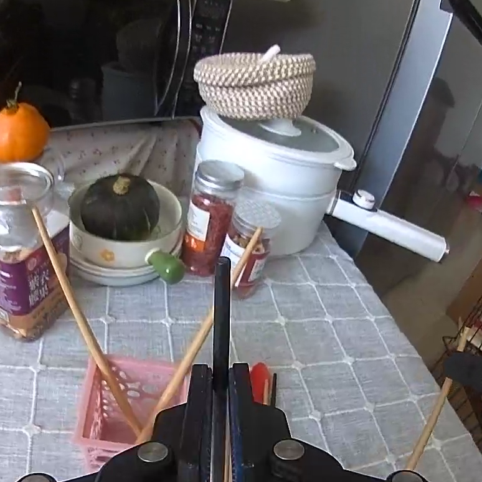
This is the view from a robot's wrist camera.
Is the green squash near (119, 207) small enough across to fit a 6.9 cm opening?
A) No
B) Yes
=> A
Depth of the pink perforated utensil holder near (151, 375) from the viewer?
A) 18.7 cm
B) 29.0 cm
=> B
